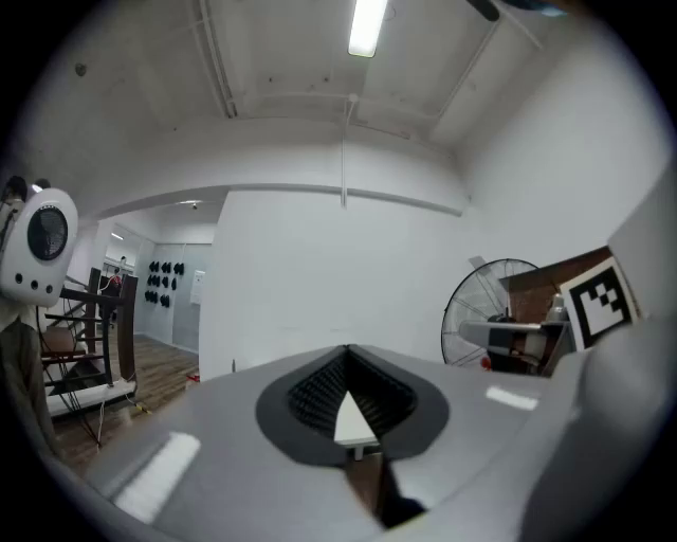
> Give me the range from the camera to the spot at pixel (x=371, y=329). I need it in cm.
~103.9 centimeters
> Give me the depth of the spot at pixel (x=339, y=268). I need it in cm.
~111.6 centimeters
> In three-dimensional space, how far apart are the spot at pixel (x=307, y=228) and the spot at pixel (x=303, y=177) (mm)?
~471 millimeters
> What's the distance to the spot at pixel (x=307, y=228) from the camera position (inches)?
~45.7 inches
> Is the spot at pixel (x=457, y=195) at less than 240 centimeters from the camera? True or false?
True
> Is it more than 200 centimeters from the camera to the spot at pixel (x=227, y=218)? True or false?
False
